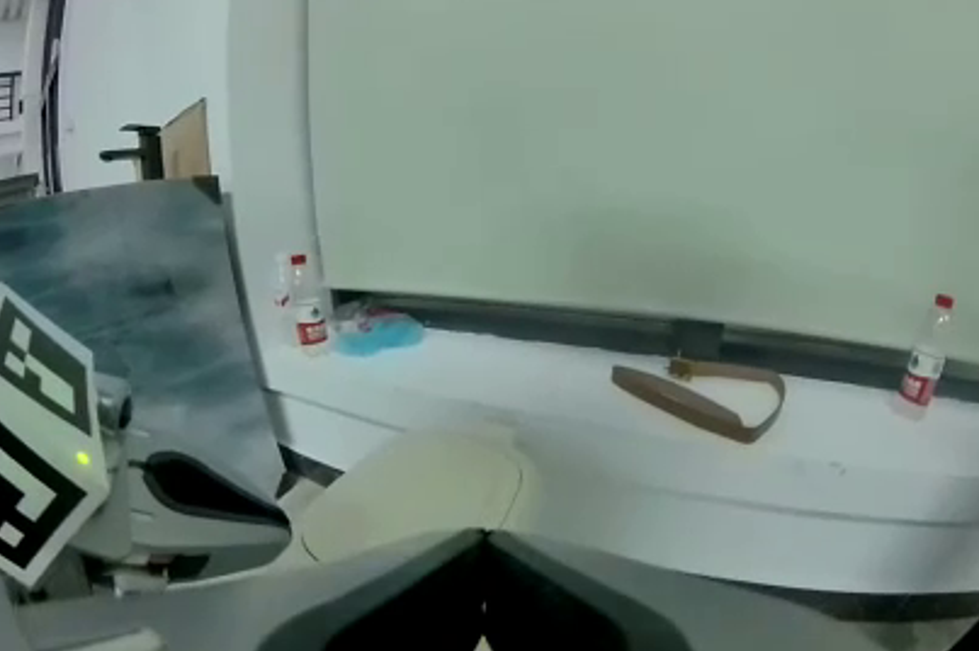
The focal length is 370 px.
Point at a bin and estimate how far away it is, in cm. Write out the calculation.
Location: (409, 482)
Edges: (305, 508), (533, 469)
Apparent span = √((533 − 305)² + (508 − 469)²) = 231 px
Real span ≈ 25.9 cm
Depth = focal length × real span / apparent span = 370 × 25.9 / 231 = 41.5 cm
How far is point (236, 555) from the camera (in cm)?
15.6
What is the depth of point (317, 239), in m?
0.878
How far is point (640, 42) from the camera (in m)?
0.469
